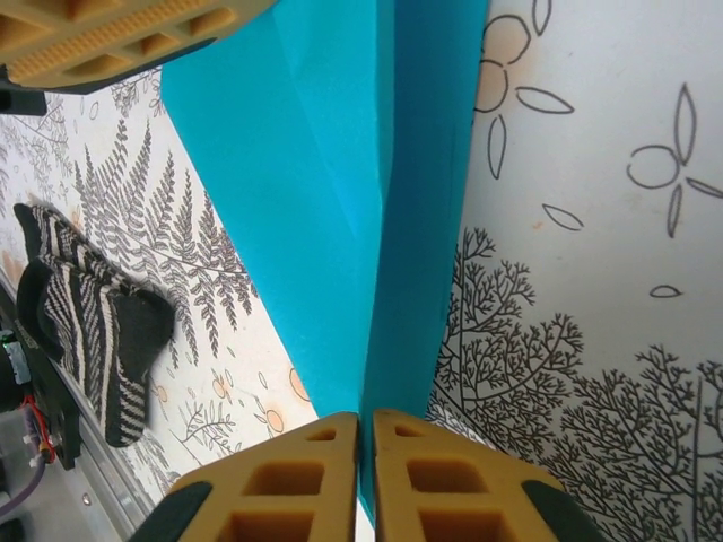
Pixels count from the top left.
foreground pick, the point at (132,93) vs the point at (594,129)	point at (594,129)
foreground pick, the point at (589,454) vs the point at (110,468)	point at (589,454)
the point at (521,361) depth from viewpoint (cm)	8.7
